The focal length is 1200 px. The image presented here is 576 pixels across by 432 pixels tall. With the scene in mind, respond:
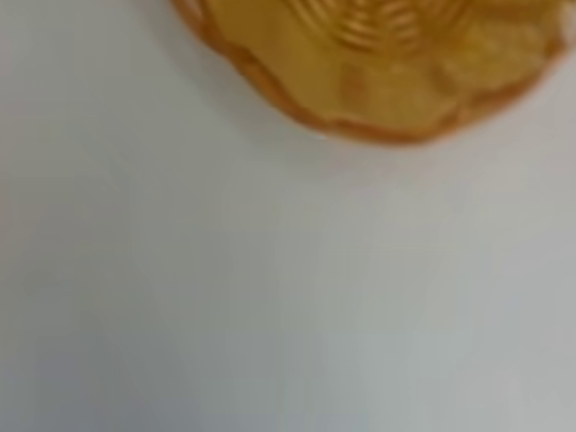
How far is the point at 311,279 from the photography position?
0.319 metres

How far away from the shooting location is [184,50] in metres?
0.315

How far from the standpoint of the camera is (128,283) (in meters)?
0.313

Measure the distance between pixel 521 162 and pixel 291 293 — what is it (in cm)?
7.0

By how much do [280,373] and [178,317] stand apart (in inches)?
1.22

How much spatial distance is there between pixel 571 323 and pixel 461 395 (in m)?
0.035

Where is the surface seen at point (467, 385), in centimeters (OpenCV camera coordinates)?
(4.8, 4.5, 32.3)

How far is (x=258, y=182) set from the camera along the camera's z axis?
12.50 inches

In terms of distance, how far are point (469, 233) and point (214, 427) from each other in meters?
0.085

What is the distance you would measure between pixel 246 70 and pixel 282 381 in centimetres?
8.2

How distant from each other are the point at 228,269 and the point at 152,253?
0.020 metres

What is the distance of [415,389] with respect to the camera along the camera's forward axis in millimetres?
322

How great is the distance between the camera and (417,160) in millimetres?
323

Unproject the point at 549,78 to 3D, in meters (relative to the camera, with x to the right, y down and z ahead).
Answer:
(0.068, -0.035, 0.324)

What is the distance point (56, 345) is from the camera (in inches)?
12.26

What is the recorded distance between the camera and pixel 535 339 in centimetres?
32.5

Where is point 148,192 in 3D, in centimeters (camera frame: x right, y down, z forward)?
(-3.7, -0.6, 31.4)

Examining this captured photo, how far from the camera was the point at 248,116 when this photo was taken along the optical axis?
317mm
